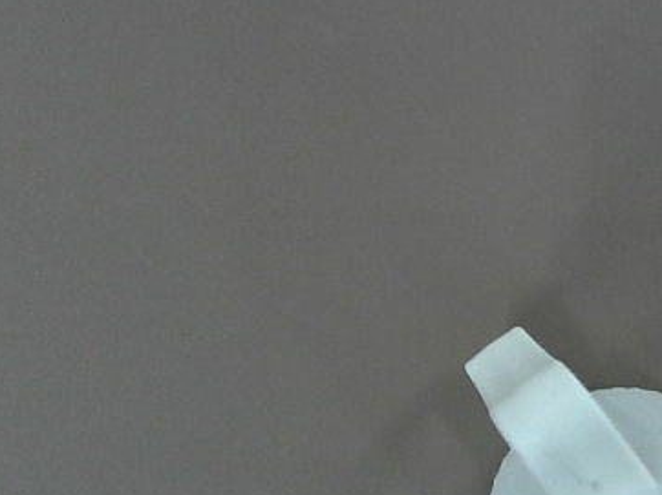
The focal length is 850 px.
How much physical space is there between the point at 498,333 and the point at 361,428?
0.05 meters

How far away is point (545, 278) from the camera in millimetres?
238

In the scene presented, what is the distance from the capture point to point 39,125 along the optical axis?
24.5 centimetres

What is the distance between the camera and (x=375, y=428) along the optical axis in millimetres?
243

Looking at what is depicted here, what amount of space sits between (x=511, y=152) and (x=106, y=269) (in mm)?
118

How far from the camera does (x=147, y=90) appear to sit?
24.3cm

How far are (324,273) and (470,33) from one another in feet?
0.26

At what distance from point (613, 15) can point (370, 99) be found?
0.07m

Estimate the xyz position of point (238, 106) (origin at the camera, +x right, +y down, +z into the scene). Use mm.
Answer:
(-25, -39, 242)

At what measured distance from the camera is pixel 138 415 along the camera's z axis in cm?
24.6

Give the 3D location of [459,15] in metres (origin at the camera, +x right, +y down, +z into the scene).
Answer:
(0.036, -0.066, 0.237)

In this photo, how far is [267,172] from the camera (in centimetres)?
24.2

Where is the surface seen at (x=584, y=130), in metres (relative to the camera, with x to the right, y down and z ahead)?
(0.072, -0.033, 0.236)

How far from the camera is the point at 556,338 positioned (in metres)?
0.24

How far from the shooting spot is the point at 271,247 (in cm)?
24.2

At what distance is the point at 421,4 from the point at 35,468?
0.554 feet

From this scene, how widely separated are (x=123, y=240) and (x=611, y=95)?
0.14 metres

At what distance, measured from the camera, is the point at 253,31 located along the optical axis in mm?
241
